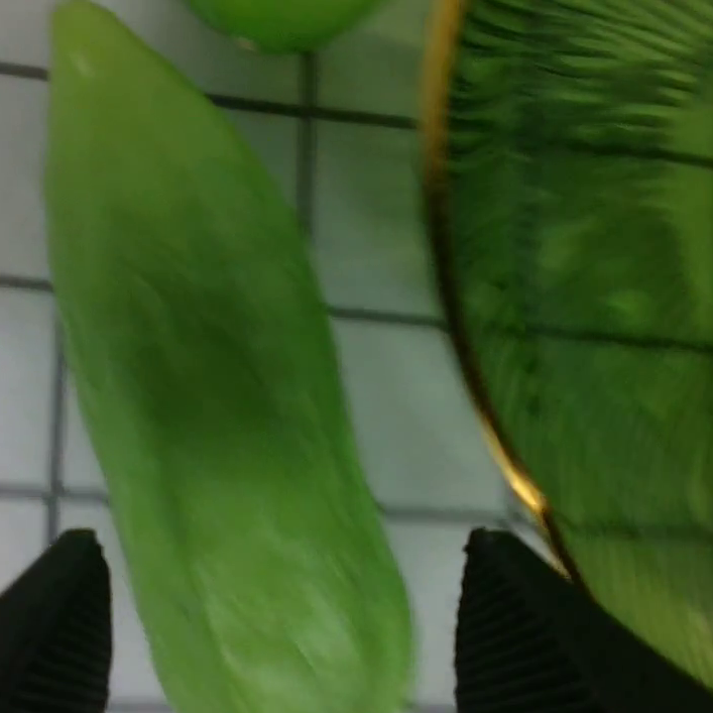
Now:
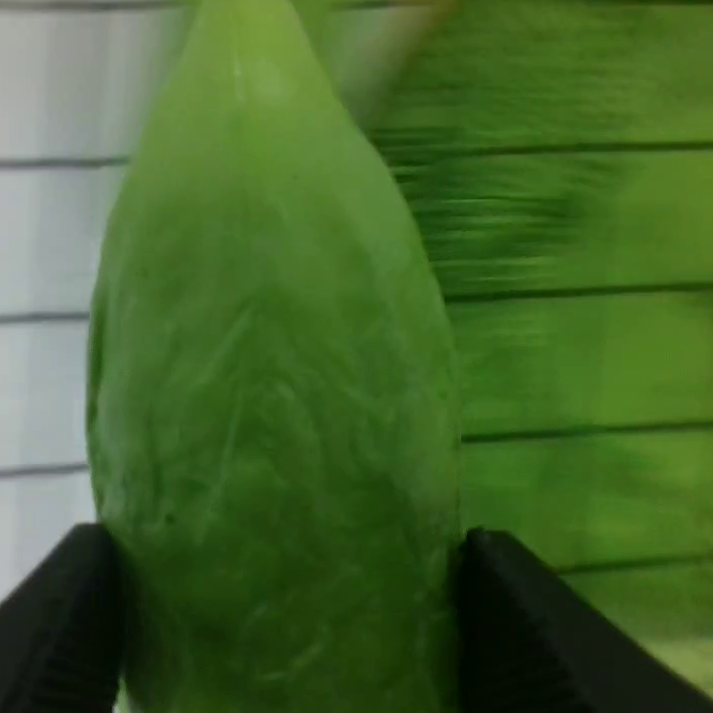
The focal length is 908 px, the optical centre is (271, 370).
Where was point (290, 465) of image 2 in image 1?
moved
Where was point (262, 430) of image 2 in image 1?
moved
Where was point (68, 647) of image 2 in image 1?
on the gripper
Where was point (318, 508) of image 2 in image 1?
moved
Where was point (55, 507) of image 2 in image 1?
[13, 354]
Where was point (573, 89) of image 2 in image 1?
out of view
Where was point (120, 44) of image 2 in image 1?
out of view
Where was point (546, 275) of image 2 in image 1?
[684, 145]
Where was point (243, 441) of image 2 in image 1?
moved
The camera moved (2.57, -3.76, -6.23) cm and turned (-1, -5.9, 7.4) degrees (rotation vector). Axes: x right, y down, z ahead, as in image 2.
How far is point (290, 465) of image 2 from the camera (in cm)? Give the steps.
In image 1: it moved, so can't triangulate
Depth by eye ≈ 9.5 cm
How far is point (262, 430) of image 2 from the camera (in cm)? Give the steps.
In image 1: it moved, so can't triangulate
Depth by eye ≈ 9.5 cm
